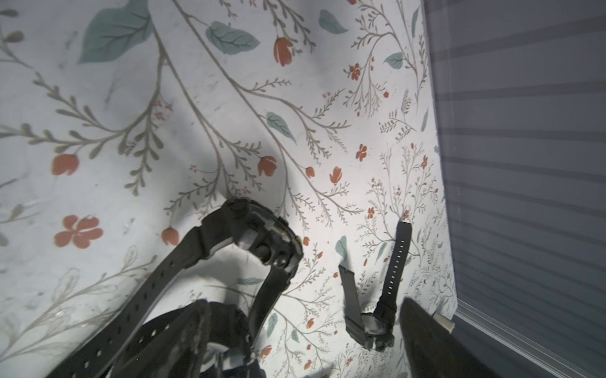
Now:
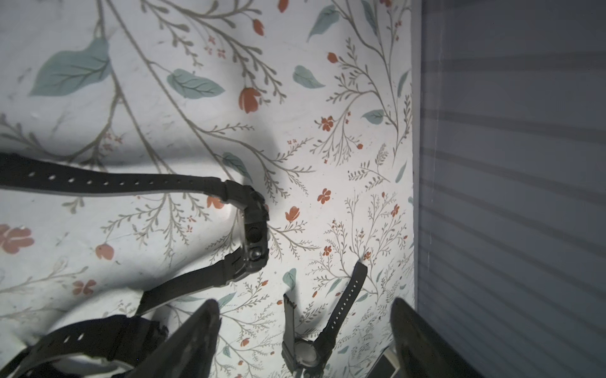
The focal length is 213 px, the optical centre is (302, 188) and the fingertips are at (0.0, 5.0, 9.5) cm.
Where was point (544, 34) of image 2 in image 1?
out of view
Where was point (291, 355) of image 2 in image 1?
[359, 326]
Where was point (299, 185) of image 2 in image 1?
[338, 143]
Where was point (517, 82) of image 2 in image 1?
out of view
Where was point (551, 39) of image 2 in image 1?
out of view
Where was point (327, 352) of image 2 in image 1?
[391, 318]
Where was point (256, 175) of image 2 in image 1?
[299, 135]
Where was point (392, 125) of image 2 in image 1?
[411, 68]
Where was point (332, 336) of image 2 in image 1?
[392, 302]
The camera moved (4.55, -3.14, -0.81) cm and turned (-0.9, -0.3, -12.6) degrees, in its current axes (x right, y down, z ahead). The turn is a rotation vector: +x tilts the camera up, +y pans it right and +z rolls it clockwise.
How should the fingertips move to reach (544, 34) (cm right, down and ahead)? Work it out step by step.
In image 1: out of view, so can't triangulate
Depth by eye: about 17.2 cm
Right of the camera: about 19.6 cm
Down from the camera: about -11.8 cm
Offset = (right, down, depth) - fingertips = (19.6, -11.8, 17.2) - (0.0, 5.0, 9.5) = (19.6, -16.8, 7.7) cm
Would closing now pinch that exact spot? no
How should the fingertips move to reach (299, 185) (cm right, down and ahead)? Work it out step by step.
In image 1: (338, 143)
Lens distortion: small
With the camera's turn undone = (338, 143) rotated by (0.9, 0.3, 12.6) degrees = (349, 149)
Parallax in x = 349 - 299 = 50 px
Pixels from centre = 349 - 302 = 47 px
Depth = (focal length * move right - pixels from centre * move ahead) / parallax = (213 * 4.55 - 47 * (-0.81)) / 50 = (969.15 - (-38.07)) / 50 = 1007.22 / 50 = 20.1 cm
Right of the camera = (x - centre x) * depth / focal length = (299 - 302) * 20.1 / 213 = -0.3 cm
Down from the camera = (y - centre y) * depth / focal length = (185 - 188) * 20.1 / 213 = -0.3 cm
Offset = (right, down, depth) - fingertips = (-0.3, -0.3, 20.1) - (0.0, 5.0, 9.5) = (-0.3, -5.3, 10.6) cm
Would closing now pinch that exact spot? no
